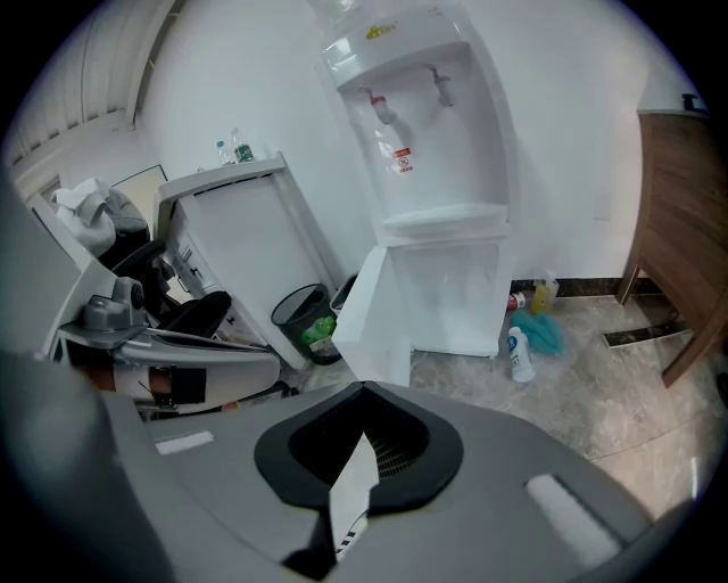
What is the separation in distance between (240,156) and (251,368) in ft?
2.664

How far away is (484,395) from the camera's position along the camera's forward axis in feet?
1.239

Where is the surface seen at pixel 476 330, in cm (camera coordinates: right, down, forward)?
(32.6, 11.1, 44.9)

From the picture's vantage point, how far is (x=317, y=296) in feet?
2.782

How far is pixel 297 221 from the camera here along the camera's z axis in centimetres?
69.1

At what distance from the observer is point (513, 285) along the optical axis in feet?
1.813

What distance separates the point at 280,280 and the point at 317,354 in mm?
343

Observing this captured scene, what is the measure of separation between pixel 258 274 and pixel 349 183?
0.465m

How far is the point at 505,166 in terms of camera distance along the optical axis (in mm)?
191

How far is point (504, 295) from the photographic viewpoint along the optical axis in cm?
35.6

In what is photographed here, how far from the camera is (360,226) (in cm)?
64.1

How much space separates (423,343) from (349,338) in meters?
0.441

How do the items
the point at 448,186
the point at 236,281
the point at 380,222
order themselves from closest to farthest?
the point at 448,186, the point at 380,222, the point at 236,281

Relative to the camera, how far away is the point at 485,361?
0.450m

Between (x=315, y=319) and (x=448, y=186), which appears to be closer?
(x=448, y=186)

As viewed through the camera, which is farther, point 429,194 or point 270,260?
point 270,260

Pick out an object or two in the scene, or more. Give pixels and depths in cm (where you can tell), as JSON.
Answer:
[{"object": "dispenser", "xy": [438, 138]}, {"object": "door", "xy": [370, 313], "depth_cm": 22.7}]

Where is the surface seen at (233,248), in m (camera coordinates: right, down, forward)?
(-0.432, -0.146, 0.476)
